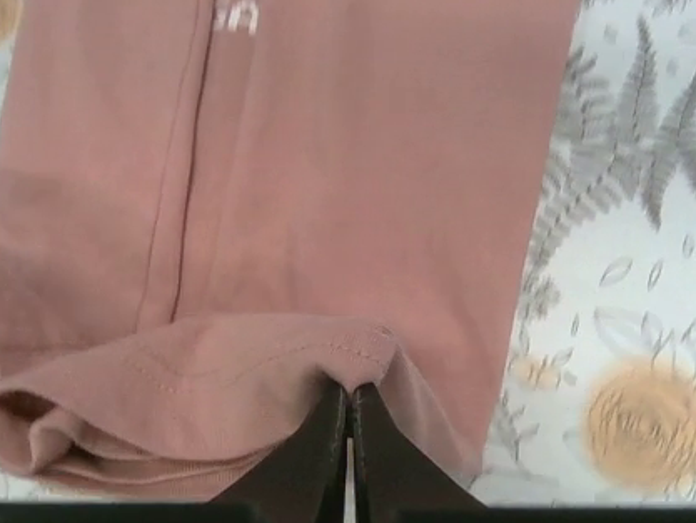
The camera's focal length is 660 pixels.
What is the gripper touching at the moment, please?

The edge of the pink cloth

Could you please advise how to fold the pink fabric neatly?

Hold it gently by the edge, lift it slowly, and smooth out any wrinkles as you lay it down.

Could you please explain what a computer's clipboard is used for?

A clipboard temporarily stores copied or cut data so that it can be pasted elsewhere.

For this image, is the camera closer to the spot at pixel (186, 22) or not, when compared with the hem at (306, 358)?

No.

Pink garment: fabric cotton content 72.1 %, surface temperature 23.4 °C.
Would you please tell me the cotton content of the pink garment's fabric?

The cotton content of the pink garment's fabric is 72.1 %.

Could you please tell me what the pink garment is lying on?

A white fabric with a plant print

